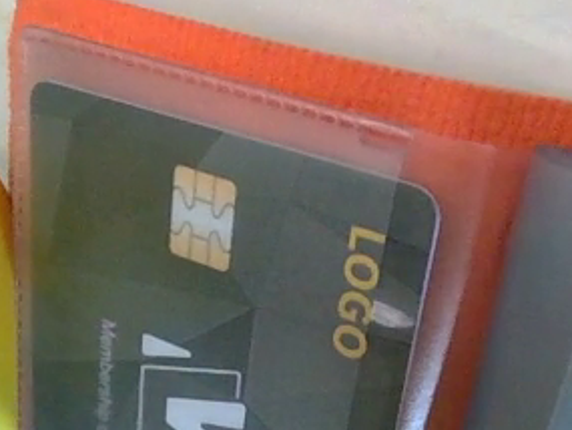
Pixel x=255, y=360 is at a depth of 3.9 inches.
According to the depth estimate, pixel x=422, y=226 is 3.3 inches from the camera.
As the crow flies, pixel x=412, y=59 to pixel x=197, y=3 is 1.2 inches.
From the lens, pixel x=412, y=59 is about 3.5 inches away.
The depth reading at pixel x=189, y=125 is 3.8 inches.
